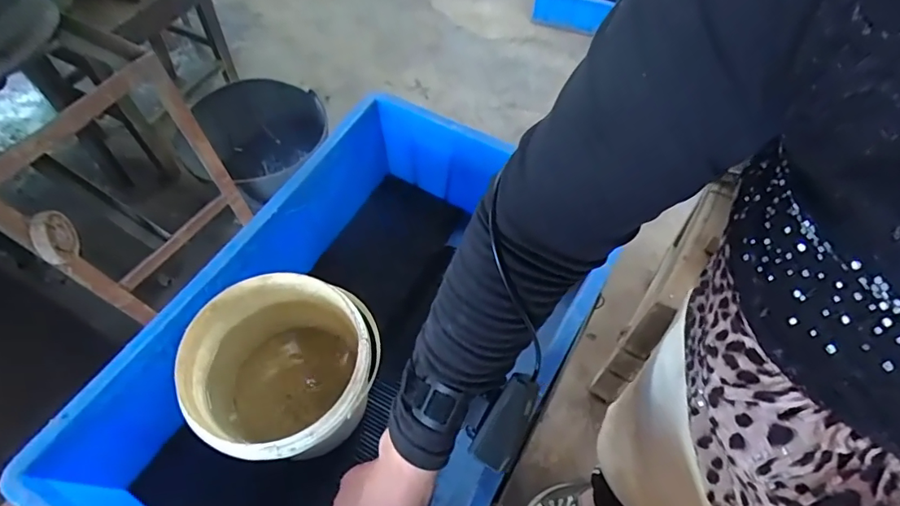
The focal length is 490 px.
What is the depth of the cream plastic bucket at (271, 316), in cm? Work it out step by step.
Edges: (174, 364), (379, 364)
True size ≈ 19.9 cm
Apparent size = 379 − 174 = 205 px
Depth = focal length × true size / apparent size = 490 × 19.9 / 205 = 47.6 cm
